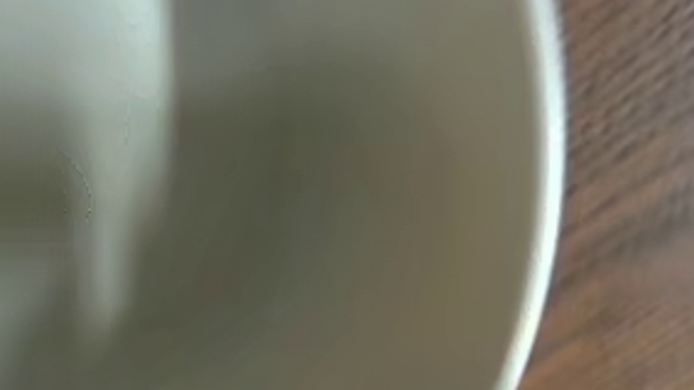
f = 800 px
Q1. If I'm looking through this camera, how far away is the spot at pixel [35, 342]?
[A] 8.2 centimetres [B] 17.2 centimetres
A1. [B] 17.2 centimetres

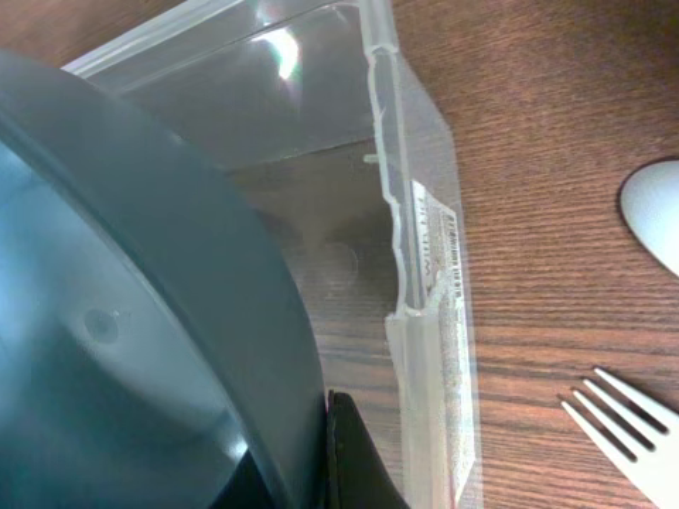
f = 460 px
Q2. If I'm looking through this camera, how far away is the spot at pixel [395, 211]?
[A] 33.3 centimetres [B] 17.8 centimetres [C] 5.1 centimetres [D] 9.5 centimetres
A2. [D] 9.5 centimetres

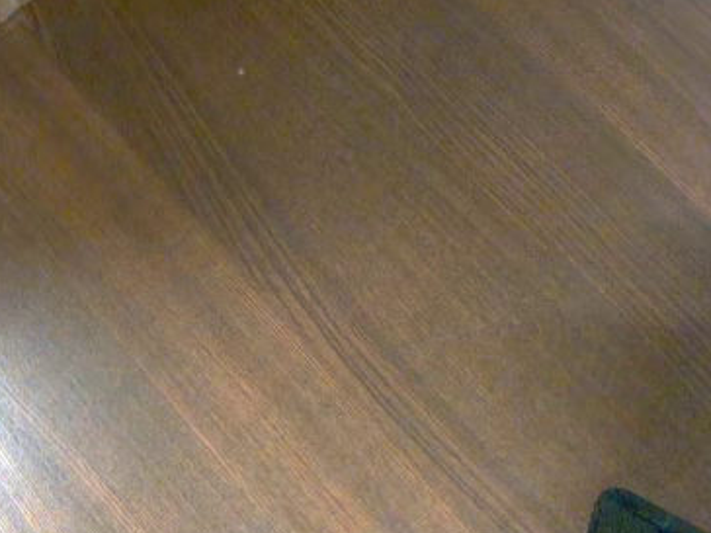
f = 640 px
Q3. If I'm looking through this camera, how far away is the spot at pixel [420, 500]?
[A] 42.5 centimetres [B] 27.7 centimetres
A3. [A] 42.5 centimetres

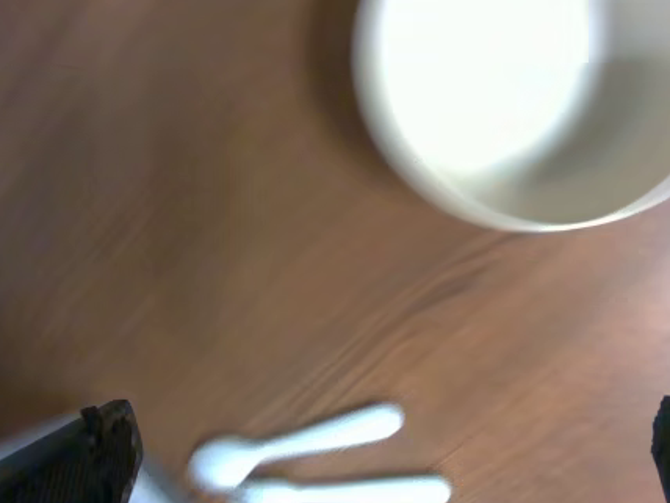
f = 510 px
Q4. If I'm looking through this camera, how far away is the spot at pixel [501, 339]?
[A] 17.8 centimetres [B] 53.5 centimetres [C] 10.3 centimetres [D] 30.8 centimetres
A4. [D] 30.8 centimetres

